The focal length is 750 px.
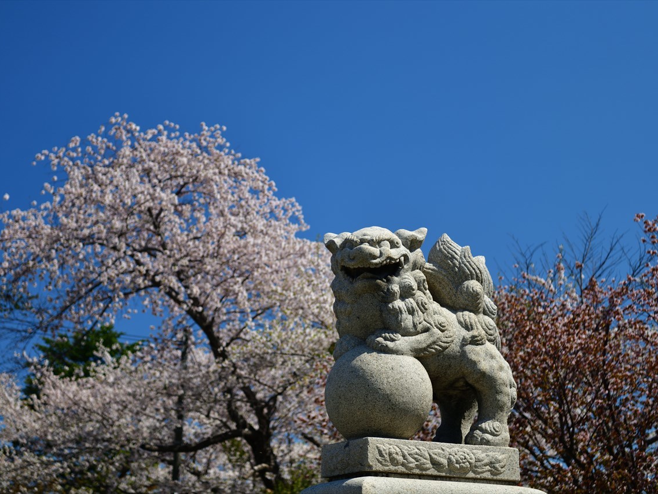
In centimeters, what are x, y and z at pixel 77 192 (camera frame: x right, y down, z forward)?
(-473, -102, 1406)

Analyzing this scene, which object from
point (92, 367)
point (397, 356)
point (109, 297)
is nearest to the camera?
point (397, 356)

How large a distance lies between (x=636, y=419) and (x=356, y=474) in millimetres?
6450

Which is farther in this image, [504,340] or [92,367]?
[92,367]

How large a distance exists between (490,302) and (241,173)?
10947 millimetres

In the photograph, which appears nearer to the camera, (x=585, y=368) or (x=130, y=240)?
(x=585, y=368)

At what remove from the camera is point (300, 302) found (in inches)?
569

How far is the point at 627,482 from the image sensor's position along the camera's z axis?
28.0ft

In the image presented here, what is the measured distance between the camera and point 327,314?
14758 mm

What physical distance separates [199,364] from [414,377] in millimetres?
9676

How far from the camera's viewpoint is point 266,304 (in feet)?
47.4

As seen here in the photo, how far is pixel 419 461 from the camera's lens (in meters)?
4.50

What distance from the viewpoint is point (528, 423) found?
9.44 meters

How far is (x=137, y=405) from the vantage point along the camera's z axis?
13.8m

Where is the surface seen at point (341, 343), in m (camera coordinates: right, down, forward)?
(0.08, 0.62, 4.83)

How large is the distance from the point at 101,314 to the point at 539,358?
7.76 meters

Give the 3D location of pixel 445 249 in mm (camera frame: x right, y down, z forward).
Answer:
(815, 16, 5222)

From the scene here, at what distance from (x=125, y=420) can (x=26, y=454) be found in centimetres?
277

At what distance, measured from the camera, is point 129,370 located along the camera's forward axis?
15.1 meters

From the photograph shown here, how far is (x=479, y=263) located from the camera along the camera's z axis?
5.22 metres

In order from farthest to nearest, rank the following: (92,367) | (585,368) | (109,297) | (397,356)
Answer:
(92,367), (109,297), (585,368), (397,356)

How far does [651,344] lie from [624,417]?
106 centimetres

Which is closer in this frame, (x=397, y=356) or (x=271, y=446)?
(x=397, y=356)
